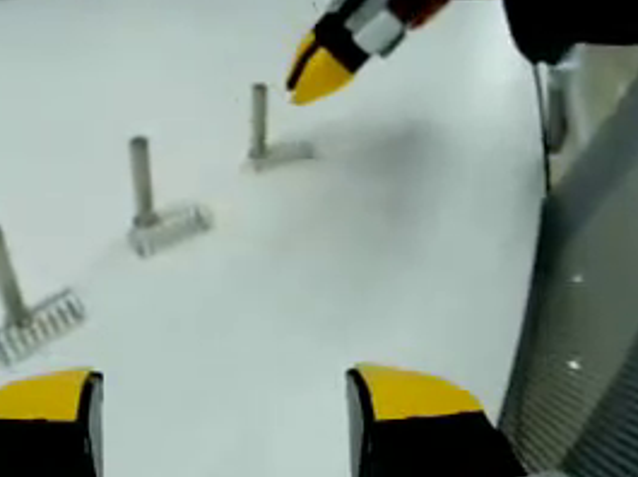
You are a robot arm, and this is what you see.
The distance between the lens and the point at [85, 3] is 34.2 in.
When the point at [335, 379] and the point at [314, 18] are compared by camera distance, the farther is the point at [314, 18].
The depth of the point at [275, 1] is 36.5 in.
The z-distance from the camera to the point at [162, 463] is 7.2 in.
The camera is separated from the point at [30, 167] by 13.6 in.
